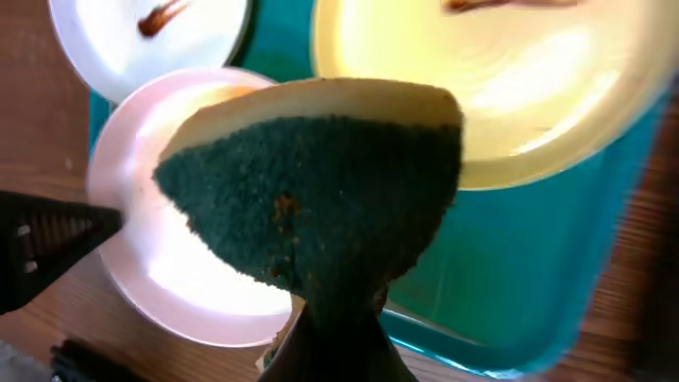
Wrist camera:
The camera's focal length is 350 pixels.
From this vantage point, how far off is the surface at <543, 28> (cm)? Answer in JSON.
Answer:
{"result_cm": 18.7}
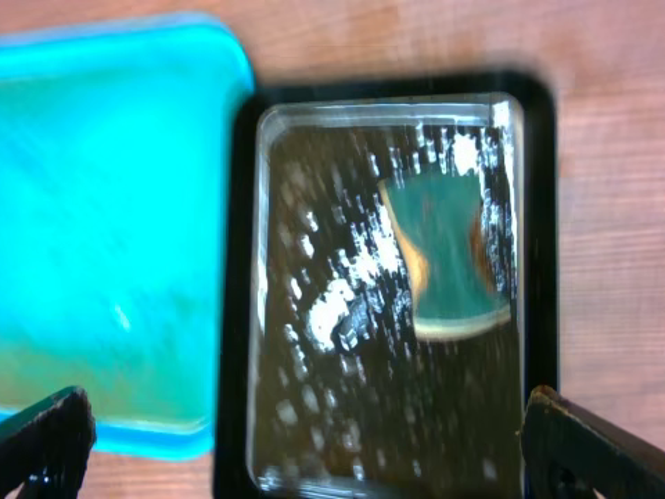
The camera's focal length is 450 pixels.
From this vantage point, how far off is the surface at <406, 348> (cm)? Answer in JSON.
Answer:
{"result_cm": 28.4}
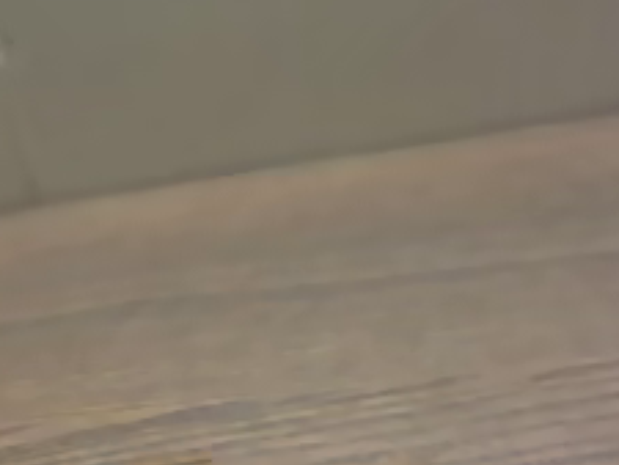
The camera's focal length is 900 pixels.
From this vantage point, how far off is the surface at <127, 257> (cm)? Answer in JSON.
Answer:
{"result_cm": 55.0}
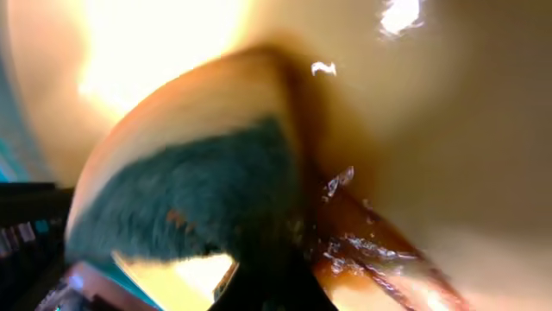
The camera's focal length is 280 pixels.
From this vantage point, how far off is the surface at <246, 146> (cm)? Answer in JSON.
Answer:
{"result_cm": 8.3}
